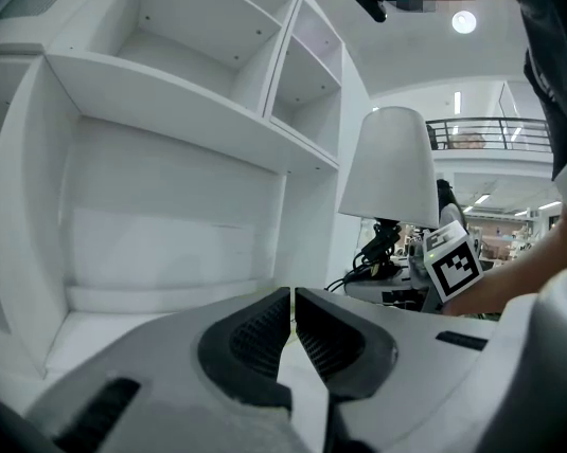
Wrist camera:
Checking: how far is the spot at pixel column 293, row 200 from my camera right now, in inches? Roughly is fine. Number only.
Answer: 23
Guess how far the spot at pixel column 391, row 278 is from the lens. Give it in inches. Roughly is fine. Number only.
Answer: 8
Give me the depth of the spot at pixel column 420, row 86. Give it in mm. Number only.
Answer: 2466
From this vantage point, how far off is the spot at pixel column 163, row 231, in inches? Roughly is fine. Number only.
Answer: 15
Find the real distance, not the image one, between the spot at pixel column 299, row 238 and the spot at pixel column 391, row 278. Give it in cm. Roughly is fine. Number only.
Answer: 37
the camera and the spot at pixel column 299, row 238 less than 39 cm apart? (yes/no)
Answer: No.
